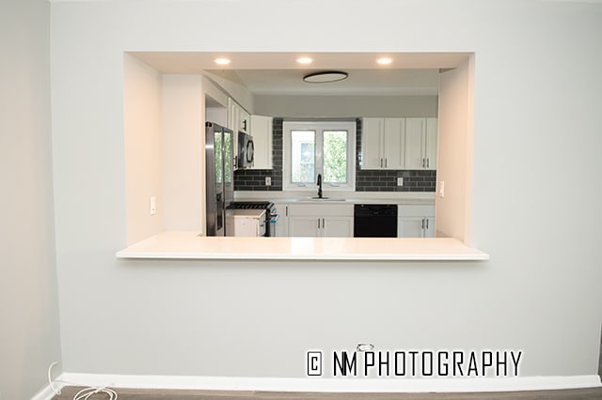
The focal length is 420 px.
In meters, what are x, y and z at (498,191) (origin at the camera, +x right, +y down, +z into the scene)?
(1.19, -0.05, 2.52)

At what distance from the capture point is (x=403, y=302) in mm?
2525

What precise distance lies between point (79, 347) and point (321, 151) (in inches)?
178

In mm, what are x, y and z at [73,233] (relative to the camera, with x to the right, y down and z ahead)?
(-1381, 203, 2541)

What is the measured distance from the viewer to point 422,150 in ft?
19.9

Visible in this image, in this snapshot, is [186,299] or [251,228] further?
[251,228]

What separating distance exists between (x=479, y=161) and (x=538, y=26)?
86 cm

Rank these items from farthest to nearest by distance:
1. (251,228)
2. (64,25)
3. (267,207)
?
(267,207), (251,228), (64,25)

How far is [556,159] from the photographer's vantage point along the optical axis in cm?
251

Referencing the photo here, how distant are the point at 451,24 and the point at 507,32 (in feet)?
1.11

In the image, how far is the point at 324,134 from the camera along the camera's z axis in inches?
254

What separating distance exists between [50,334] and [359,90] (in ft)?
16.7

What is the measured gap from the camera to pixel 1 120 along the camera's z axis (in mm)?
2061

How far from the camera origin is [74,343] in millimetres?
2580

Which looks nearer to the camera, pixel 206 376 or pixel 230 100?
pixel 206 376

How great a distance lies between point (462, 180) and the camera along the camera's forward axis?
8.90 ft

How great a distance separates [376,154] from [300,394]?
13.7ft

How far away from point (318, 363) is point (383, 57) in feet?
6.30

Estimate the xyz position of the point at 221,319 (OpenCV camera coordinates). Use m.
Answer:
(-0.49, 0.73, 2.55)

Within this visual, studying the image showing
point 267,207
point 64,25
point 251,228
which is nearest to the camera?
point 64,25

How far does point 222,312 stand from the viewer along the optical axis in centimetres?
255

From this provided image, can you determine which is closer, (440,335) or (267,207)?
(440,335)

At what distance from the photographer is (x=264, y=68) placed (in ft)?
9.32
